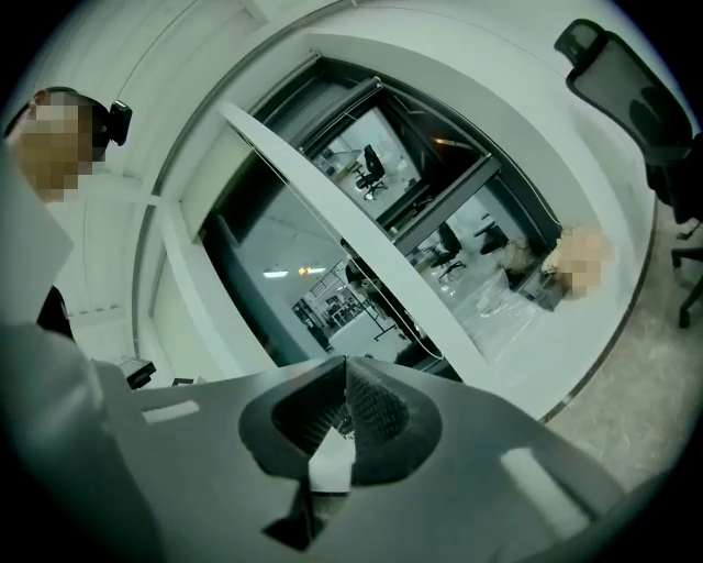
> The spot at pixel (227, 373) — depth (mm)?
653
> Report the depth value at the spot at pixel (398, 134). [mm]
902
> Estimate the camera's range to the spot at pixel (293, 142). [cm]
69.1
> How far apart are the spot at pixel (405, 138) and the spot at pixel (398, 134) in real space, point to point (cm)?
7.0
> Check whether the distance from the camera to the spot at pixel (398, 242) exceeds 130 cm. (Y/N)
N
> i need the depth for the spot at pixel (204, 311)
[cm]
65.9
